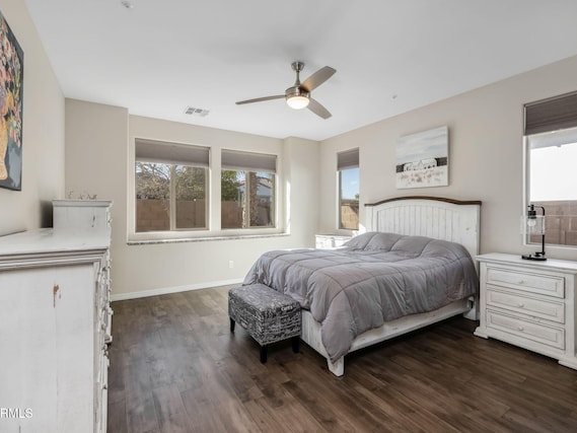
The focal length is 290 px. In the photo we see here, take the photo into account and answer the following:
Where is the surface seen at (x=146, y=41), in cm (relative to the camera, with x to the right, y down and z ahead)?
(-120, -148, 242)

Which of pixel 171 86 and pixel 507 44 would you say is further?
pixel 171 86

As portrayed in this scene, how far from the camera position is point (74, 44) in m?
2.45

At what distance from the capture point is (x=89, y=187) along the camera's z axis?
374 cm

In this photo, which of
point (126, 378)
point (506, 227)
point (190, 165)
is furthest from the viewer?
point (190, 165)

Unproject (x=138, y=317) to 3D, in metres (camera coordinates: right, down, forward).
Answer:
(-1.76, 1.19, 3.34)

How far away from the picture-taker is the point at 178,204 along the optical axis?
473cm

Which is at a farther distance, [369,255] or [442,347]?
[369,255]

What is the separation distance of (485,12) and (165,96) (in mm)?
3298

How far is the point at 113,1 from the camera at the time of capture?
1979 millimetres

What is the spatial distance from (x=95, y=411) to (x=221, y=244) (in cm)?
378

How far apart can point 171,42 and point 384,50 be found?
186cm

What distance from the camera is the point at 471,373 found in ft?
7.46

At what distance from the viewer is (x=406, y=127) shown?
4206 mm

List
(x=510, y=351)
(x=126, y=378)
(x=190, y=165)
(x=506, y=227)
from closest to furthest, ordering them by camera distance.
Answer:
(x=126, y=378) → (x=510, y=351) → (x=506, y=227) → (x=190, y=165)

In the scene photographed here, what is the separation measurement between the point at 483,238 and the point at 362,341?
81.8 inches

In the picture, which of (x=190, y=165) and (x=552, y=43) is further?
(x=190, y=165)

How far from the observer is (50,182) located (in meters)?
2.80

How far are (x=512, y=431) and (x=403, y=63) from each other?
296 centimetres

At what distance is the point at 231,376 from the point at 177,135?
3.71 meters

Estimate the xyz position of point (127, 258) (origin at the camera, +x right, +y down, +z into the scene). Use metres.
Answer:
(-2.27, 0.58, 4.02)

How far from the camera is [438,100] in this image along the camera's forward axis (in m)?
3.78

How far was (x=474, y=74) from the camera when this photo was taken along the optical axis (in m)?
3.07
